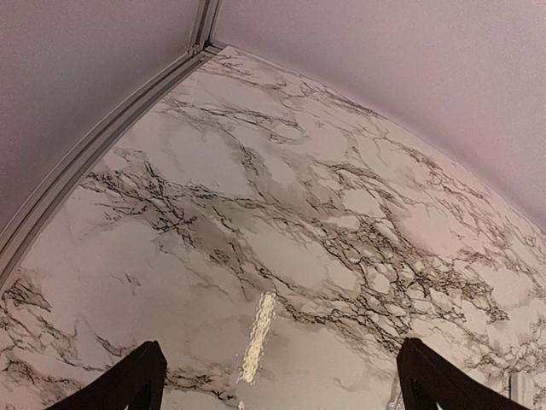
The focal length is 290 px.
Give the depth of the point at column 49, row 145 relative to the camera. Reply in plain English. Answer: From where the picture was taken, the point at column 49, row 145 is about 21.8 cm away.
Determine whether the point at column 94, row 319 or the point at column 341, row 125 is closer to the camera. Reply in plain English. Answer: Of the point at column 341, row 125 and the point at column 94, row 319, the one nearer the lens is the point at column 94, row 319.
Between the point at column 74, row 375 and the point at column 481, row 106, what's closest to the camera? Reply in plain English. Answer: Measured from the camera, the closer of the point at column 74, row 375 and the point at column 481, row 106 is the point at column 74, row 375.
